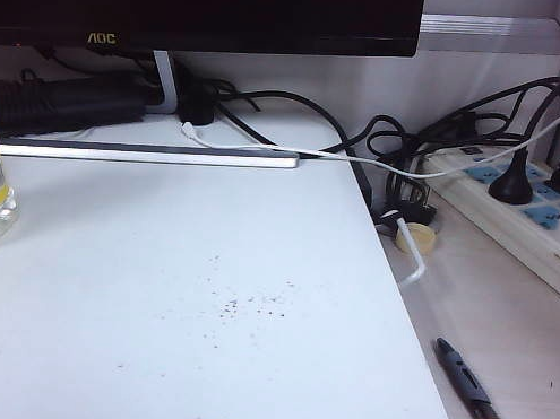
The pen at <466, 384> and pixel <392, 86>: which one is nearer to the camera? the pen at <466, 384>
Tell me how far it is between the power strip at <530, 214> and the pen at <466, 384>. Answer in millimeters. 195mm
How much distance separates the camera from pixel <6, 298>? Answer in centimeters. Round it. 28cm
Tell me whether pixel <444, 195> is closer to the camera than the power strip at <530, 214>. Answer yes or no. no
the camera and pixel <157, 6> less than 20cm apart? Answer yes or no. no
